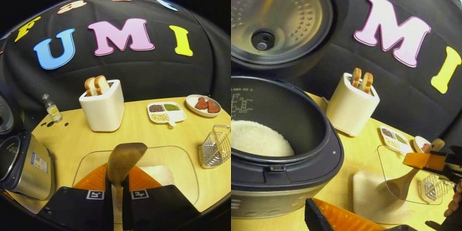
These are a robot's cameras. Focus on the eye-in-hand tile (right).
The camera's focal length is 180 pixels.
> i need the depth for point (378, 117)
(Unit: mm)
928 millimetres.
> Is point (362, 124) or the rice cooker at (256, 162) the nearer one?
The rice cooker at (256, 162).
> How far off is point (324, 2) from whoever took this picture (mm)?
232 millimetres.
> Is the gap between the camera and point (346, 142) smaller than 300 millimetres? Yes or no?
No.
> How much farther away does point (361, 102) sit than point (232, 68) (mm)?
280 millimetres.
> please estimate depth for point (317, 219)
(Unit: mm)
105 millimetres.
